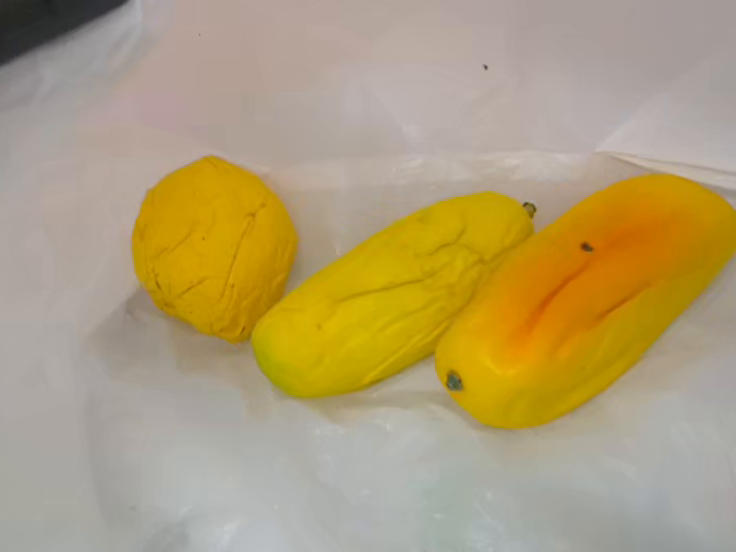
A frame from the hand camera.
### If I'm looking through this camera, how far away is the yellow oblong fruit at (570,312)?
A: 48.3 centimeters B: 23.1 centimeters
B

### How much length does the yellow oblong fruit at (570,312) have?
A: 5.6 centimeters B: 23.8 centimeters C: 11.5 centimeters D: 2.7 centimeters
C

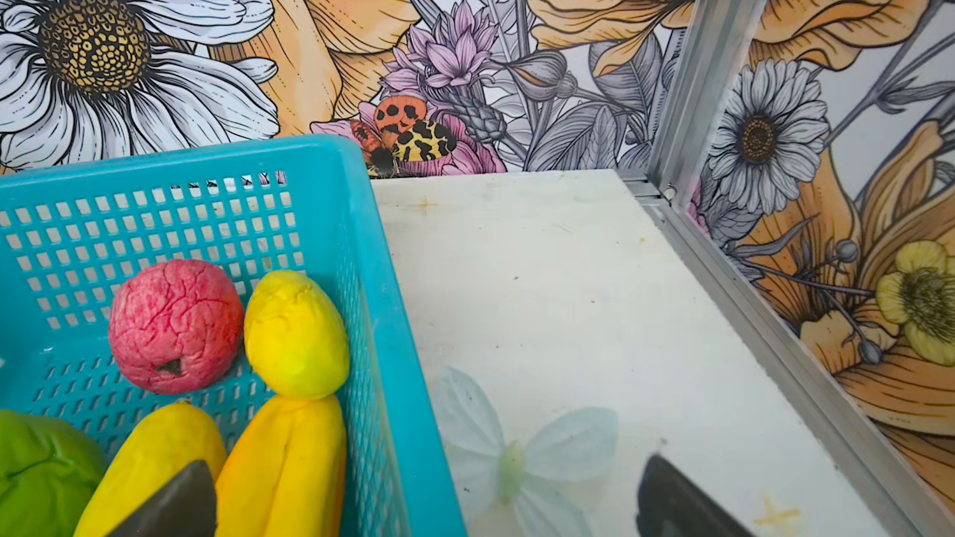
### If I'm looking through this camera, how far away is the long yellow fruit at (282,475)?
A: 8.8 centimeters B: 17.6 centimeters
B

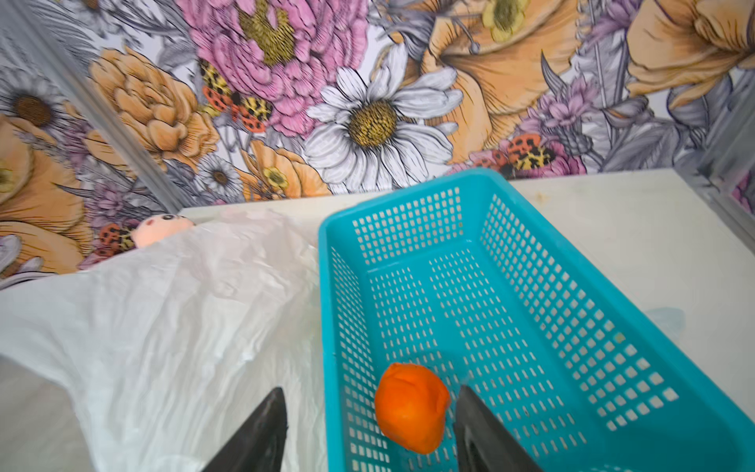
### If I'm looking through this camera, how far away is the teal basket at (460,289)?
A: 18.6 centimeters B: 9.1 centimeters C: 4.5 centimeters D: 38.0 centimeters
D

